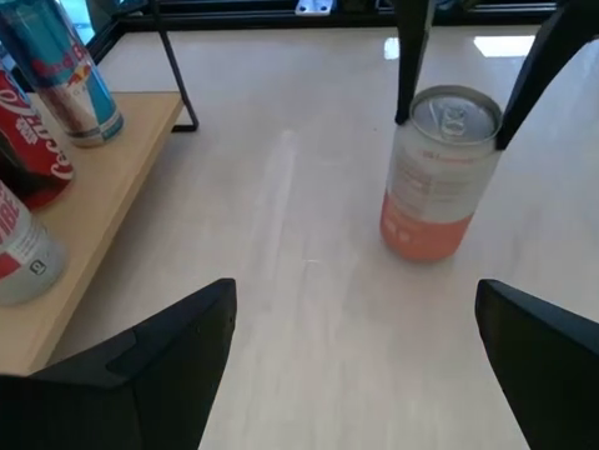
The arm's lateral step to align the jaws with the pink can at x=433, y=176 is 65 millimeters to the right.
The approach depth from the fingertips to the pink can at x=433, y=176 is about 139 millimeters.
According to the wrist camera, the pink can at x=433, y=176 sits relative to the claw's center line at 3 millimeters up.
